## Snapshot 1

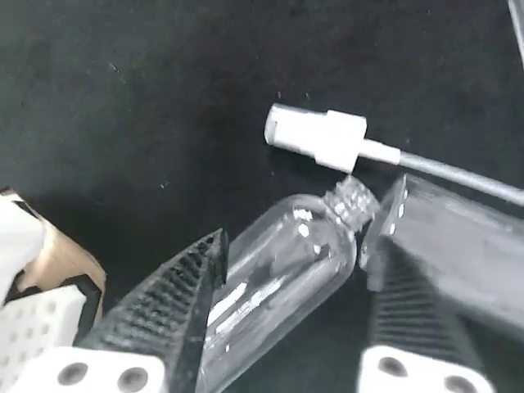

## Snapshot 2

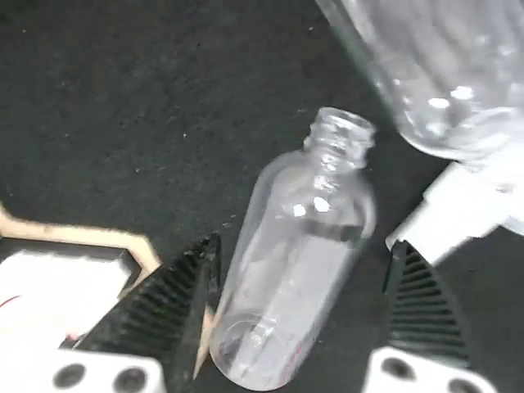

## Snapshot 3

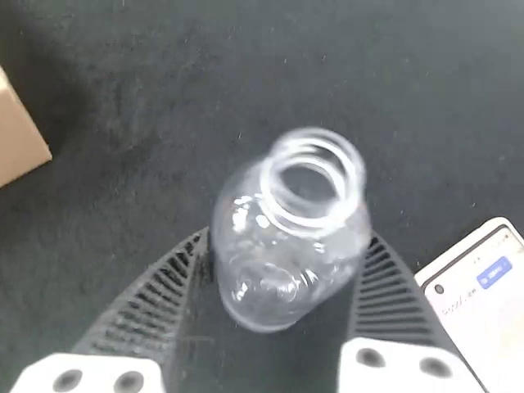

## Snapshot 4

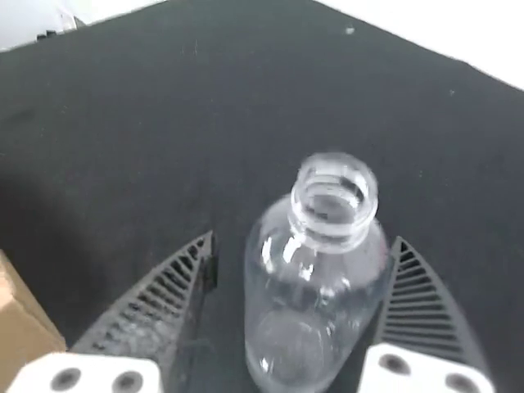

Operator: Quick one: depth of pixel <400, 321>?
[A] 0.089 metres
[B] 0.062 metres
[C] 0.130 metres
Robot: A
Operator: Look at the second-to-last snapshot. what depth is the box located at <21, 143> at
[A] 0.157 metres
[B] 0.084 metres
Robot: A
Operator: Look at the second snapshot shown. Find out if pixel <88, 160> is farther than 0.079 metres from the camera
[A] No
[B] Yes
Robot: B
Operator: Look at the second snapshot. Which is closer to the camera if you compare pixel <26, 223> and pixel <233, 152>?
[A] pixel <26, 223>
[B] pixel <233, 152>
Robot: B
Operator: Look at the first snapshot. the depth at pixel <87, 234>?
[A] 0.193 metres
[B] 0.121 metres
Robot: A
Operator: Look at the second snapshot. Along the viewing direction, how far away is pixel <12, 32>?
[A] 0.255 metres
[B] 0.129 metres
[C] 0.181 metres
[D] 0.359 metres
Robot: B
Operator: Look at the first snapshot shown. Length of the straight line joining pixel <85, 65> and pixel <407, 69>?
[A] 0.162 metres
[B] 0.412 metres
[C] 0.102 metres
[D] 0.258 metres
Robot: A
